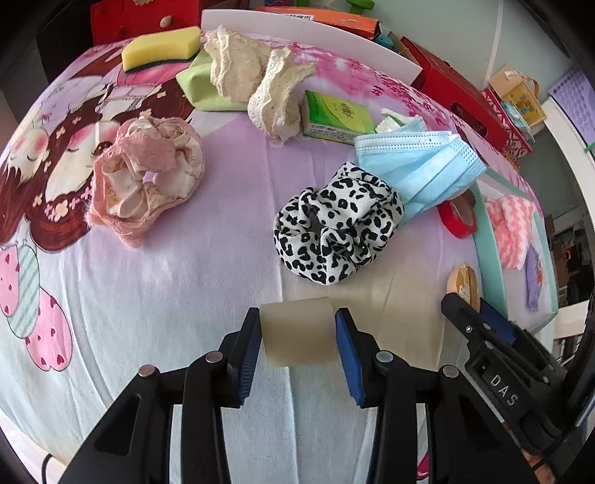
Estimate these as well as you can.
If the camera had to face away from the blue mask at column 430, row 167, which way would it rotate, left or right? left
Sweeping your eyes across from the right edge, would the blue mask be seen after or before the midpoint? before
